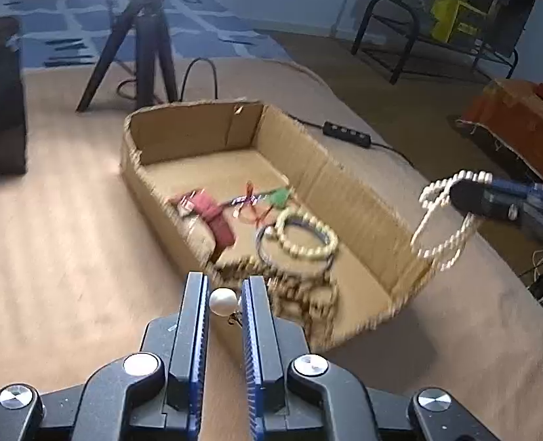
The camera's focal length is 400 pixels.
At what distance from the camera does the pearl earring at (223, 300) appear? The camera is 4.9 in from the pearl earring at (223, 300).
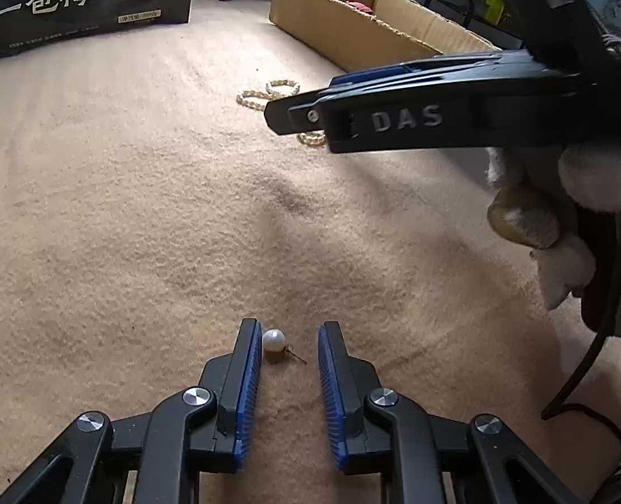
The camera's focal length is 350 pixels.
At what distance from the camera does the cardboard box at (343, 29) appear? The camera is 9.8 in from the cardboard box at (343, 29).
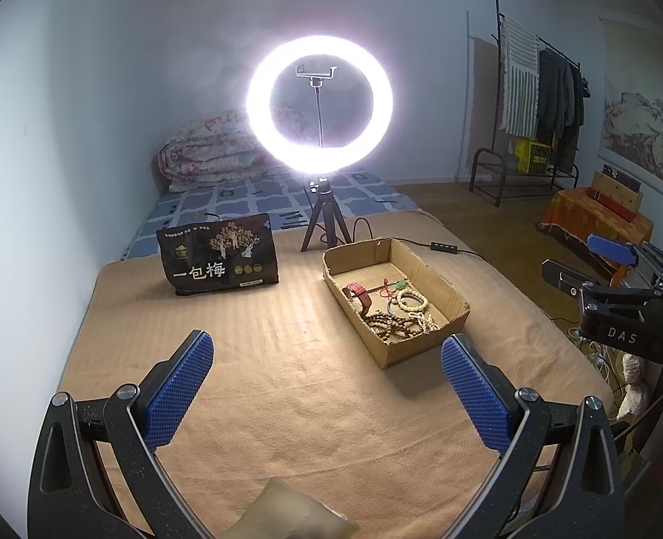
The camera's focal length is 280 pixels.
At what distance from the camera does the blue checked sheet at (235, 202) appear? The camera is 37.3 in from the blue checked sheet at (235, 202).
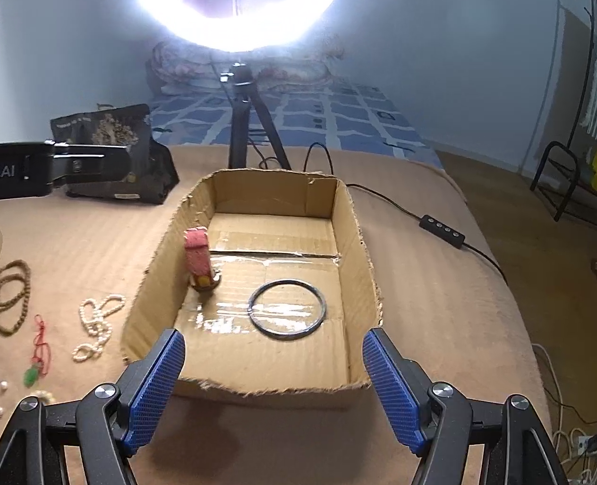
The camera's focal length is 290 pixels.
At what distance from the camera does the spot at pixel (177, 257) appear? The camera is 10.2 in from the spot at pixel (177, 257).
